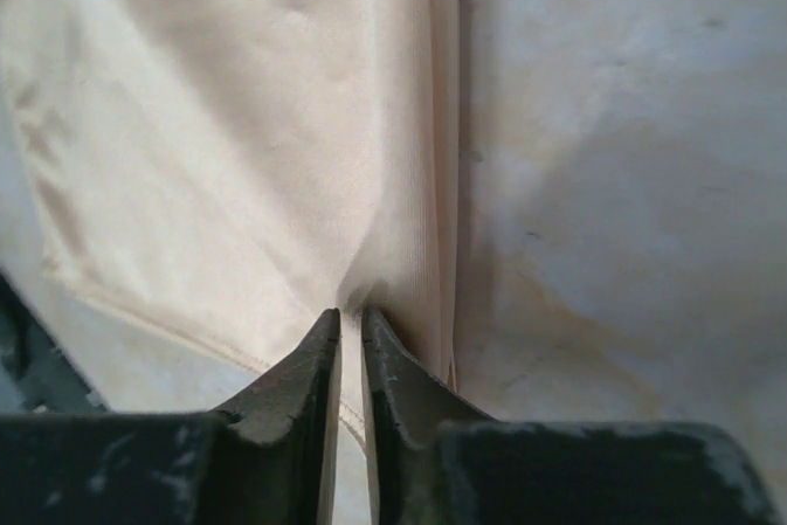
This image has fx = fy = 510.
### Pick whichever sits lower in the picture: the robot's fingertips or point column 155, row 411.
point column 155, row 411

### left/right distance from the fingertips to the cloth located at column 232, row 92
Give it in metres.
left by 0.037 m

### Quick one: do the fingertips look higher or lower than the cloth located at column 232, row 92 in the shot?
lower

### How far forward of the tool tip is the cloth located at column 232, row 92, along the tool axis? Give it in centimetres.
approximately 5.8 cm

